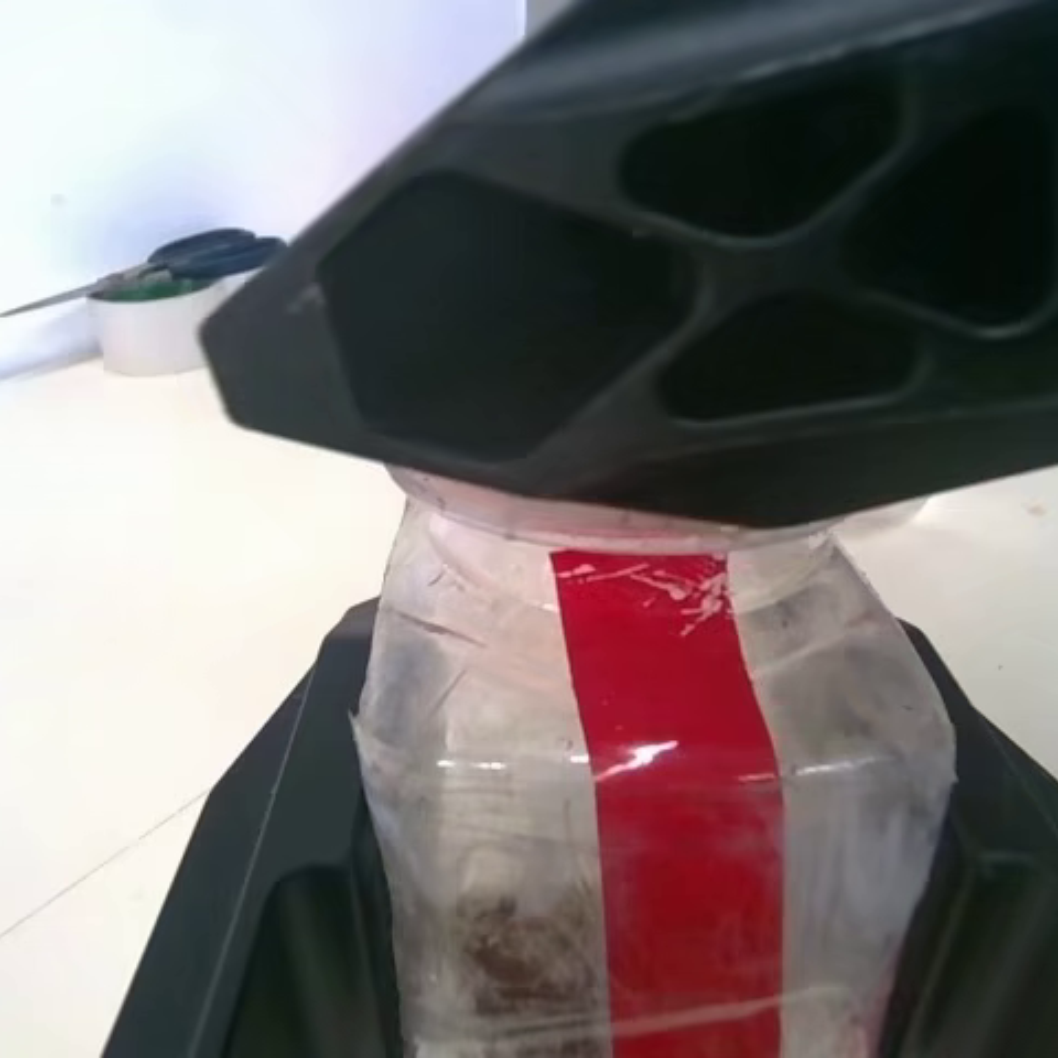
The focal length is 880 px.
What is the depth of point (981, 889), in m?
0.058
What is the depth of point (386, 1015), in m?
0.063
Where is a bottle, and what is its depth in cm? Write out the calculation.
Position in the image: (649, 838)
Endpoints: (362, 758), (936, 838)
Apparent size = sqrt((936 - 362)**2 + (838 - 758)**2) = 580 px
True size ~ 4.1 cm
Depth = focal length * true size / apparent size = 880 * 4.1 / 580 = 6.2 cm
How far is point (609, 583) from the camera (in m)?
0.062
